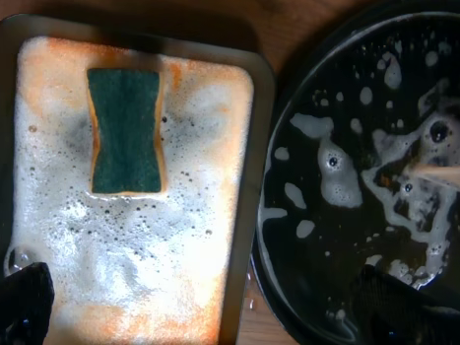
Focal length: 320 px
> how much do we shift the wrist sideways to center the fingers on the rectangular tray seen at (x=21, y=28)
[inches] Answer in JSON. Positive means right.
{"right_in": -4.7}
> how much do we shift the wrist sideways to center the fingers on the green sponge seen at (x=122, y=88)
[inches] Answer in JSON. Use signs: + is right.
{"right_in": -2.1}
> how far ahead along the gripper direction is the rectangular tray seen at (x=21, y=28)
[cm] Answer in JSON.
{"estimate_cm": 15.6}
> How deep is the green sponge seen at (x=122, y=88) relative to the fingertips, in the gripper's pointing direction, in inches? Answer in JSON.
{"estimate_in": 5.7}
